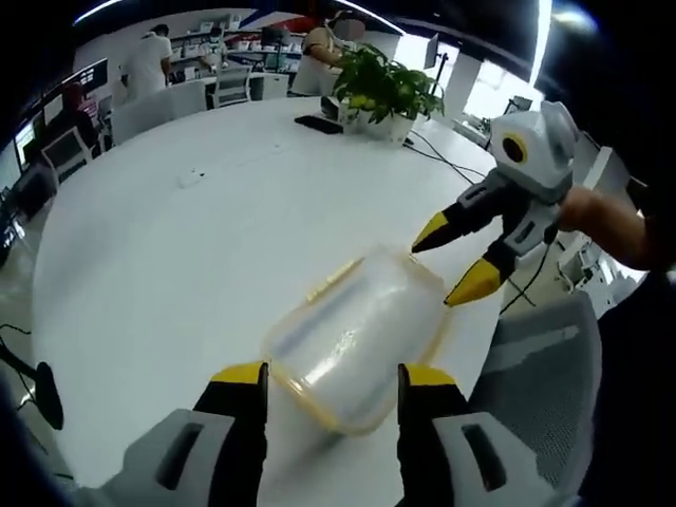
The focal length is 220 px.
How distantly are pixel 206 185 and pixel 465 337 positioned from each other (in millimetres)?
503

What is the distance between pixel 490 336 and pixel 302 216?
35.6cm

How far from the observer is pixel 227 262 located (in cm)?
26.5

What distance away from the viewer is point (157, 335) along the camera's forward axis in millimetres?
183

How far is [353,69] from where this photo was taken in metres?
0.52

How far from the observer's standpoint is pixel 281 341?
21.9cm

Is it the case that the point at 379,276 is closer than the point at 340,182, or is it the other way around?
the point at 379,276

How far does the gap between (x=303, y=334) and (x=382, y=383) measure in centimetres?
10.2

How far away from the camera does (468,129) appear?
2.35 metres

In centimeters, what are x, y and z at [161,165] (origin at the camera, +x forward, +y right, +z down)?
(38.2, -42.2, -23.2)

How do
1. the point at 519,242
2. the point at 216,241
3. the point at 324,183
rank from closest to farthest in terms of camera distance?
the point at 519,242, the point at 216,241, the point at 324,183

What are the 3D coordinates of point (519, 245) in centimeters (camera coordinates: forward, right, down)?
(12.8, 14.2, -1.2)

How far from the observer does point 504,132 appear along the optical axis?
119 millimetres

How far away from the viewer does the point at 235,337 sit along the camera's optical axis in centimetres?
20.9

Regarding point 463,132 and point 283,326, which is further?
point 463,132

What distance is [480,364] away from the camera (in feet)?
0.78

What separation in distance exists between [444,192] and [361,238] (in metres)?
0.34

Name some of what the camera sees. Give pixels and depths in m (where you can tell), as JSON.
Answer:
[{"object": "dark phone", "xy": [317, 124], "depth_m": 0.648}, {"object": "white table", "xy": [190, 243], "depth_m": 0.269}, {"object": "potted plant", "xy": [386, 85], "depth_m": 0.516}, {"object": "yellow latch", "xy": [332, 279], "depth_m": 0.282}, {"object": "clear plastic container", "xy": [354, 336]}, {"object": "grey chair", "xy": [539, 364]}]
